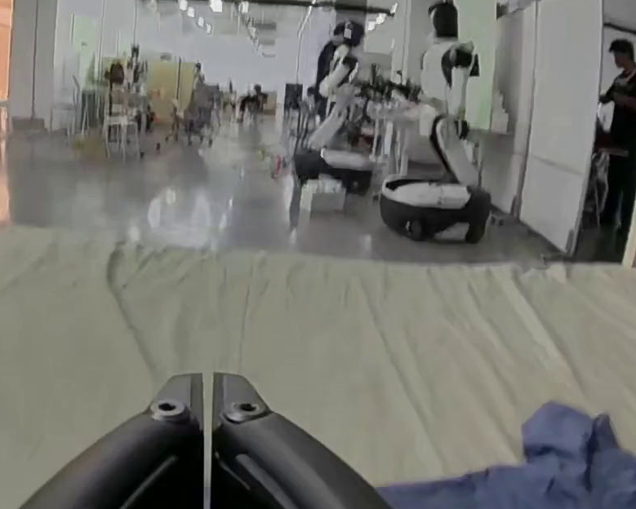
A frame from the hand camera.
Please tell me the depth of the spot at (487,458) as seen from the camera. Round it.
50 centimetres
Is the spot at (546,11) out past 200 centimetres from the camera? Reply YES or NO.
YES
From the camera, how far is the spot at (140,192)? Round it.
366 centimetres
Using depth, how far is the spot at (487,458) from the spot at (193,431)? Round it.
51 centimetres
